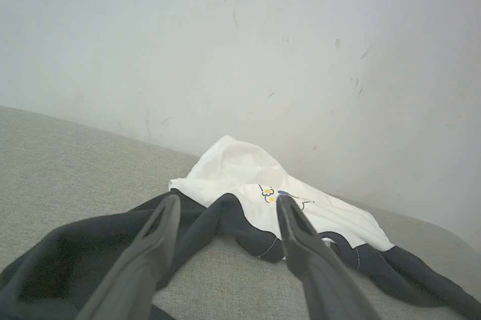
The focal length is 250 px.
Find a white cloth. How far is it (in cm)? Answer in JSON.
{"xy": [237, 169], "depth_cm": 37.1}
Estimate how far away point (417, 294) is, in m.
0.300
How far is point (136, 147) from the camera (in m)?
0.409
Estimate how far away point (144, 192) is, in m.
0.300
